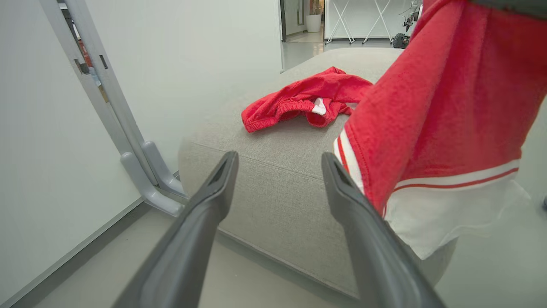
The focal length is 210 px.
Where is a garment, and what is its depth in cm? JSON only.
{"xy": [316, 96], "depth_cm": 38.0}
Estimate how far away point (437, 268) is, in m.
0.274
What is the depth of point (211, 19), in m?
0.767
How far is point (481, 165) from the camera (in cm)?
17.4
